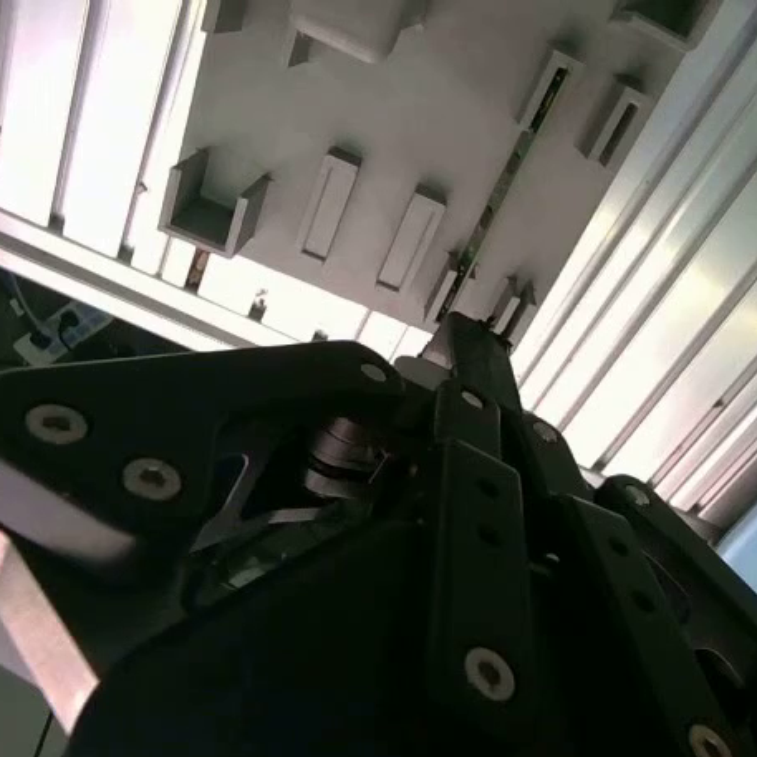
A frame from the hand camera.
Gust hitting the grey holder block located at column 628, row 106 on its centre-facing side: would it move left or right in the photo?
right
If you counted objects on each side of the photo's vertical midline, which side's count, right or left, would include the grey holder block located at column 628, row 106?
right
